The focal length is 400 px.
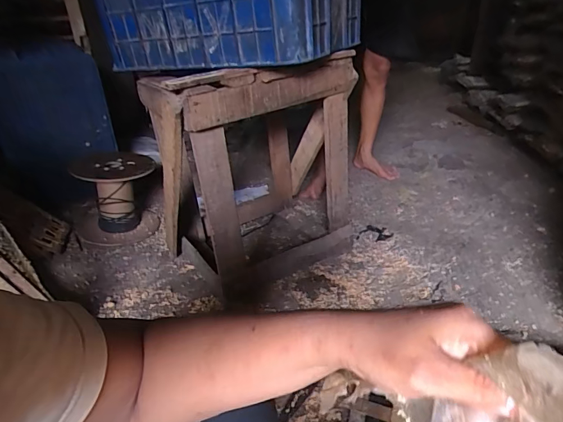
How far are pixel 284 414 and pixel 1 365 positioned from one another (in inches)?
27.81

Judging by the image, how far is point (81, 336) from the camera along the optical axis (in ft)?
0.934

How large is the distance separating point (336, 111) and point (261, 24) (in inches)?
13.40

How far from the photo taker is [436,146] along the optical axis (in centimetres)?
210.7

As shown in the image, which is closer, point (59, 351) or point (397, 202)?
point (59, 351)

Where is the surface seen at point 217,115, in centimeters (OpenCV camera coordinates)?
(-14.5, -21.7, 90.5)

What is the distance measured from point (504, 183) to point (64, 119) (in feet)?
6.179

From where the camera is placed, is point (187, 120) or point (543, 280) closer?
point (187, 120)

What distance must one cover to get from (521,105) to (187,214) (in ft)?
5.559

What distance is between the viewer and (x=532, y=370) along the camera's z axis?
0.674ft

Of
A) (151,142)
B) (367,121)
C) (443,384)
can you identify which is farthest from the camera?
(151,142)

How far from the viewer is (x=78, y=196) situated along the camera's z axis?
5.714ft

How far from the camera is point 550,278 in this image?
1096 mm

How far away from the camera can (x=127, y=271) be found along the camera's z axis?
133.4 centimetres

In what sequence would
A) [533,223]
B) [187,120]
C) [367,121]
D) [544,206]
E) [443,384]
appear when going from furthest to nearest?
[367,121], [544,206], [533,223], [187,120], [443,384]

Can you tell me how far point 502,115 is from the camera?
2.157 m

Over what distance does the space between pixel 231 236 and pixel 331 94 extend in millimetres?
464

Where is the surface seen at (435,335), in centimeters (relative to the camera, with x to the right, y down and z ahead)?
(8.9, 7.2, 23.1)

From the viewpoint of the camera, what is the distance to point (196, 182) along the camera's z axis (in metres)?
1.950

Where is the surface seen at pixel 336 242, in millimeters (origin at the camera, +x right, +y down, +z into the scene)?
(176, 99, 1270)

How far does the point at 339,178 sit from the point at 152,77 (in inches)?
23.50

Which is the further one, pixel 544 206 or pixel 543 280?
pixel 544 206

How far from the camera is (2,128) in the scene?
1.656m
